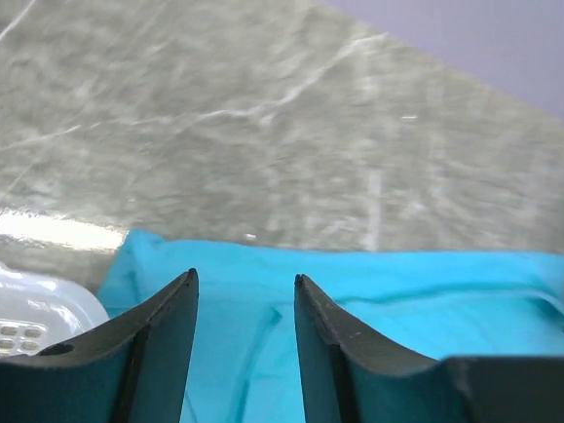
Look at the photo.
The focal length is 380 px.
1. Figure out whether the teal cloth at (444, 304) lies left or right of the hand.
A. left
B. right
B
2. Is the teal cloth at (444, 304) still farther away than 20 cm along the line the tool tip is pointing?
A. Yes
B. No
B
